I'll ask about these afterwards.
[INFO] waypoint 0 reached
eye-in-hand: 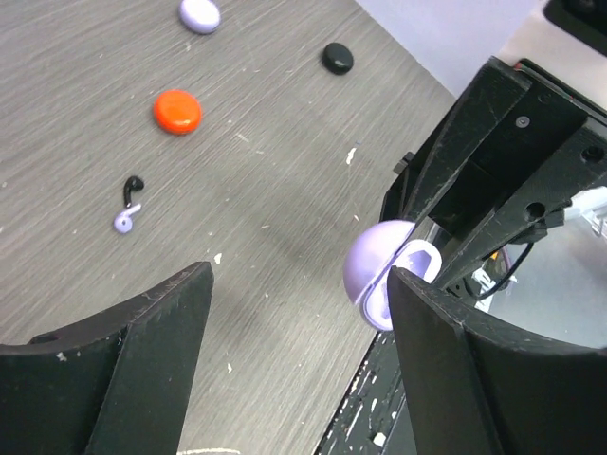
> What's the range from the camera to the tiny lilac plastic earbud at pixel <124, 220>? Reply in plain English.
Looks like 34.4 centimeters.
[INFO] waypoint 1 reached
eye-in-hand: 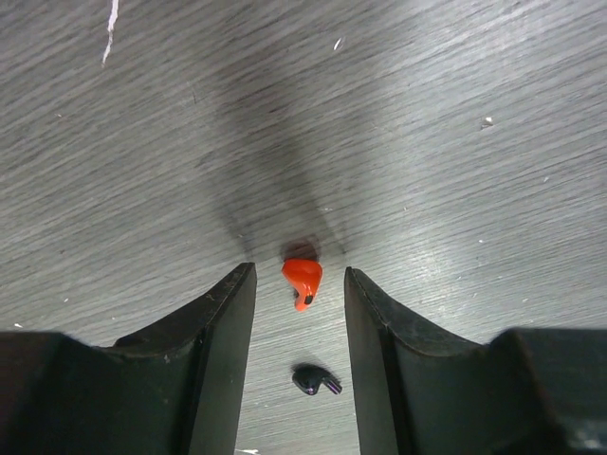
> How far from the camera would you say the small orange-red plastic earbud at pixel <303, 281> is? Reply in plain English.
Somewhere near 14.7 centimeters.
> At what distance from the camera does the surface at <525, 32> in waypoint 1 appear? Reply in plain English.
Maybe 10.1 centimeters.
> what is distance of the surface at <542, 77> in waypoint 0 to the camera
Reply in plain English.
I'd estimate 16.8 centimeters.
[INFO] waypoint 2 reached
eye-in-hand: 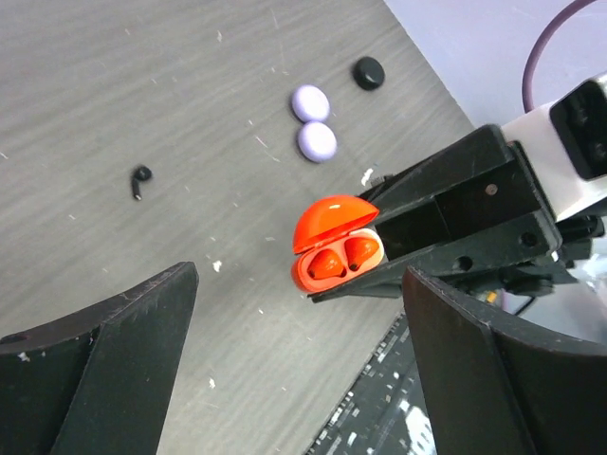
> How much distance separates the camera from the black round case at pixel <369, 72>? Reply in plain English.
Roughly 51.7 centimeters from the viewpoint.
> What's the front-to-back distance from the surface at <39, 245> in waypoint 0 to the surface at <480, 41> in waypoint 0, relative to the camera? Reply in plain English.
Approximately 29.9 centimeters.
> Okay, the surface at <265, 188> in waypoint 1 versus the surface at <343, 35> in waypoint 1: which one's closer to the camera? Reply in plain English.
The nearer one is the surface at <343, 35> in waypoint 1.
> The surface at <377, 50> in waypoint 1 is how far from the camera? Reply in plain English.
That's 10.3 centimeters.
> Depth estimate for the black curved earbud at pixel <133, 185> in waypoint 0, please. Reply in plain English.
It's about 36.0 centimeters away.
